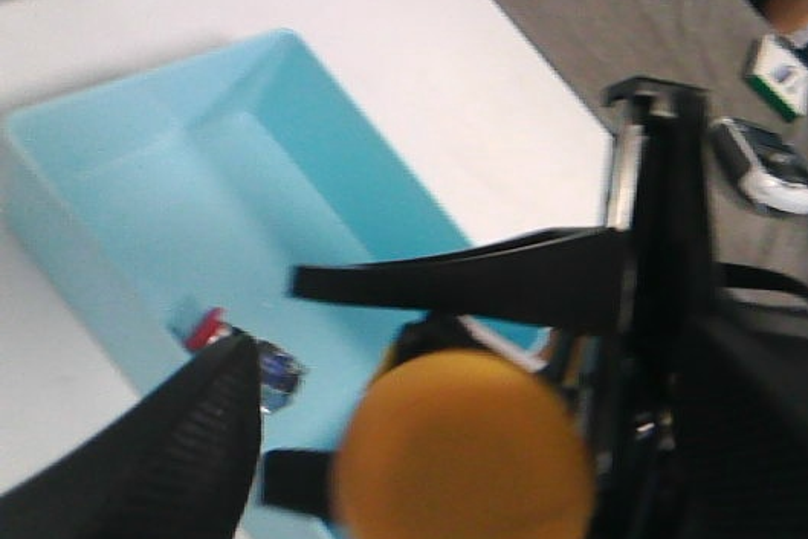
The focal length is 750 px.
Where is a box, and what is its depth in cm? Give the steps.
Pixel: (171, 190)
Edges: (99, 340), (364, 119)
Size in pixels = √((364 − 99)² + (340 − 119)²) = 345 px
Physical size ≈ 24.5 cm
Distance from the camera = focal length × physical size ÷ size in pixels = 750 × 24.5 ÷ 345 = 53.3 cm
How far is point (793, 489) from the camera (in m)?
0.081
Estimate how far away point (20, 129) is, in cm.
43.9
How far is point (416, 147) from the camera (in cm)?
76.1
